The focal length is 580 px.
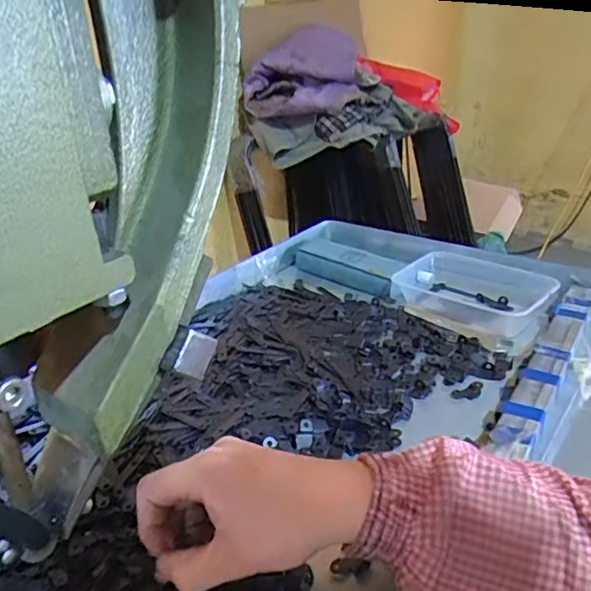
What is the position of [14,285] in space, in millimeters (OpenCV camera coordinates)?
(-92, -3, 189)

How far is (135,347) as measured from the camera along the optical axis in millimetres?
241

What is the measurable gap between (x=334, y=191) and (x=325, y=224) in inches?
35.75

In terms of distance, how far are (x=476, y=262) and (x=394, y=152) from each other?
35.40 inches

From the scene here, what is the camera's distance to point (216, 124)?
0.241 m

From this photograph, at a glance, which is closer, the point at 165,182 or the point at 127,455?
the point at 165,182

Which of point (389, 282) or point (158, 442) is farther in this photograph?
point (389, 282)

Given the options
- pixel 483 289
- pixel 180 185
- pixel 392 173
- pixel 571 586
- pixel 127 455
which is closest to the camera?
pixel 180 185

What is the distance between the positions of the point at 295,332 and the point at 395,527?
0.340 m

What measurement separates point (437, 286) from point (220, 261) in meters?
1.144

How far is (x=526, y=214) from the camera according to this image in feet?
8.629

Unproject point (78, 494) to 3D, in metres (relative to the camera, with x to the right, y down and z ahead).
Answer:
(-0.099, 0.091, 0.263)

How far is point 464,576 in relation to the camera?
29.6 centimetres

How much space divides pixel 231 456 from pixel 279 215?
1553 millimetres

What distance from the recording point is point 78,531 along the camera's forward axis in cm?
38.6

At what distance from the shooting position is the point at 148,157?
25.2cm

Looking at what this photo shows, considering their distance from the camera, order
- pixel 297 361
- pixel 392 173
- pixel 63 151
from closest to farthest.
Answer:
pixel 63 151 → pixel 297 361 → pixel 392 173

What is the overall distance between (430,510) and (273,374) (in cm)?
26.3

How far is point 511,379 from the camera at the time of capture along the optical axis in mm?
533

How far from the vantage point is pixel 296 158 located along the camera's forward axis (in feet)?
5.361

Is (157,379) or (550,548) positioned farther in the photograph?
(550,548)

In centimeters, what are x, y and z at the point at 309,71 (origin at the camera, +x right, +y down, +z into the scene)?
(3.6, -58.3, 149.9)

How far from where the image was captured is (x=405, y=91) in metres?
1.627
